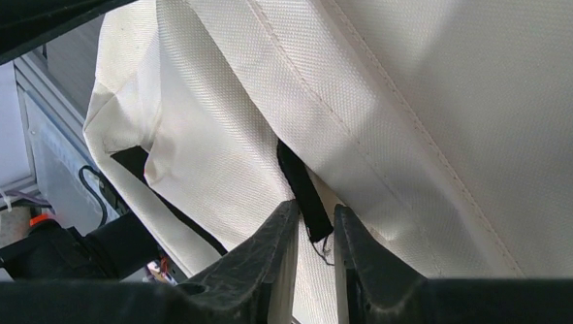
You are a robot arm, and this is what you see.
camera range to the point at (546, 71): 94 millimetres
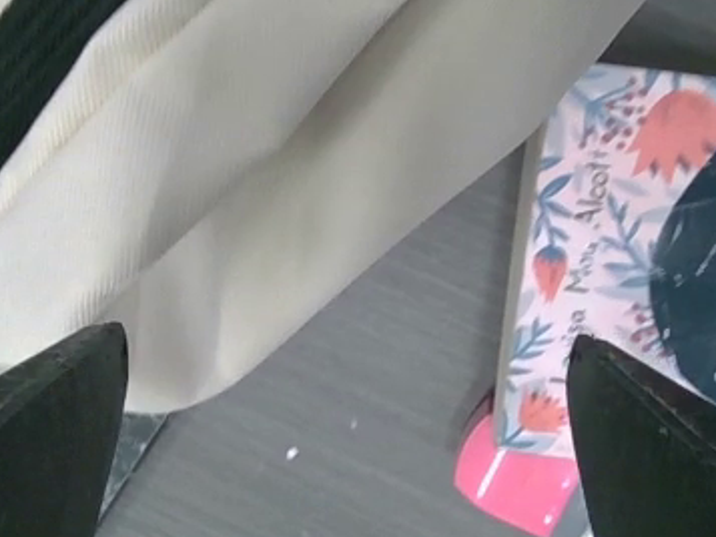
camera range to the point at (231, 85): 155 millimetres
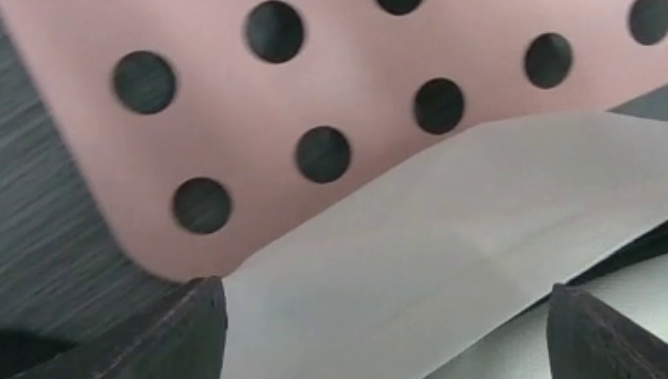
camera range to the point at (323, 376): 176 millimetres
